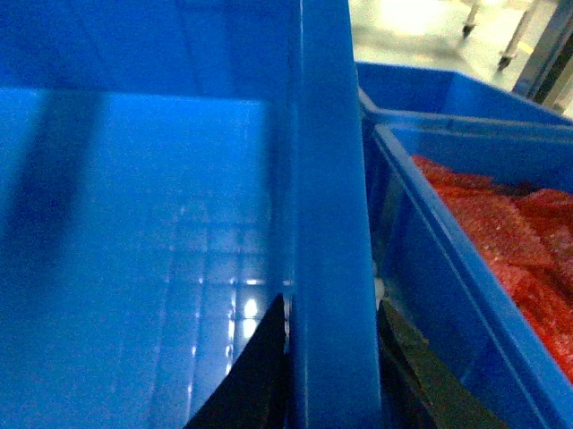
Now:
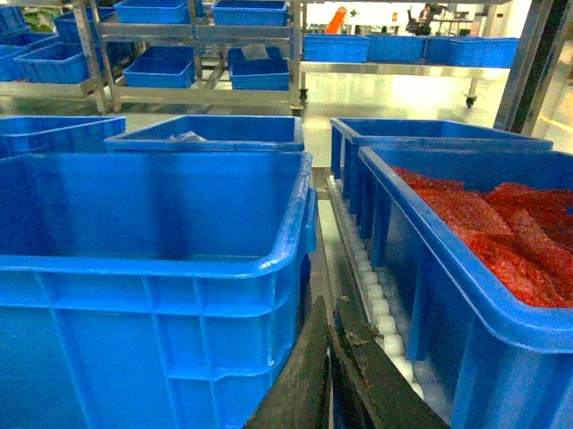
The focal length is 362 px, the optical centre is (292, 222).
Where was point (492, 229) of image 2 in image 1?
[530, 256]
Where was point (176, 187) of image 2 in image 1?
hidden
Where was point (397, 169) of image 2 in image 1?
[418, 159]
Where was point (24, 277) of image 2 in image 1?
out of view
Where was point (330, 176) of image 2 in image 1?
hidden
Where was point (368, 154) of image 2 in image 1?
[390, 143]
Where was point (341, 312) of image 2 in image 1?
on the gripper
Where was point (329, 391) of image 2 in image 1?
on the gripper
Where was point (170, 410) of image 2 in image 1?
out of view
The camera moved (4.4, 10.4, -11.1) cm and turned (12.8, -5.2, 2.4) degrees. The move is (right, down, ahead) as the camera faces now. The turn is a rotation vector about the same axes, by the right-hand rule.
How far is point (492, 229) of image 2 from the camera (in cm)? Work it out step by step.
In image 1: (530, 256)
Lens distortion: small
Corrected for the turn = (530, 256) rotated by (-12.8, 5.2, -2.4) degrees = (596, 334)
Disparity in y = 334 - 229 = 105 px
Pixels from centre = 334 - 222 = 112 px
Depth = (focal length * move down - pixels from centre * move ahead) / disparity = (362 * 10.4 - 112 * (-11.1)) / 105 = (3764.8 - (-1243.2)) / 105 = 5008 / 105 = 47.7 cm
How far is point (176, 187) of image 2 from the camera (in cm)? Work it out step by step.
In image 1: hidden, so can't triangulate
Depth ~ 52.7 cm
